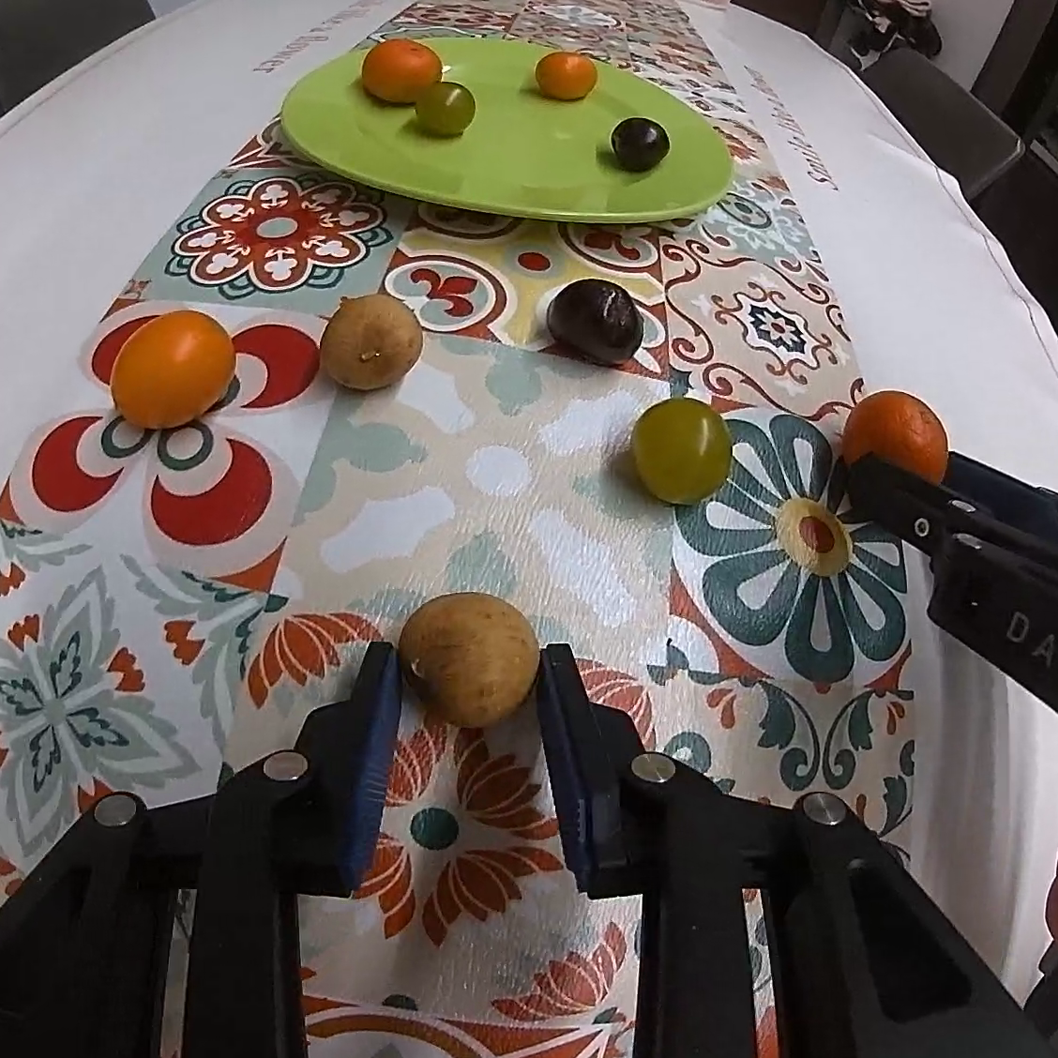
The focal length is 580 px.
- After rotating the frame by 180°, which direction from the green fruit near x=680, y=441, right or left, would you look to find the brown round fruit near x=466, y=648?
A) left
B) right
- B)
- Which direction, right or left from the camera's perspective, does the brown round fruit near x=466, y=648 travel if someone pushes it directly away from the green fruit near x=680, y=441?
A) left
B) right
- A)
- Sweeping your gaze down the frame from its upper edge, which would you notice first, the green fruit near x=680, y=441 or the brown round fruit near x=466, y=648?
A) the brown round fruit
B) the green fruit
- B)
